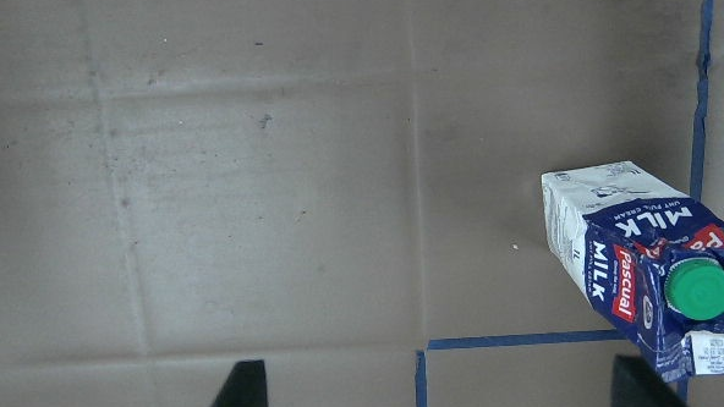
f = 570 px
The Euclidean distance from the gripper fingertips to the green cap is 7.6 inches.
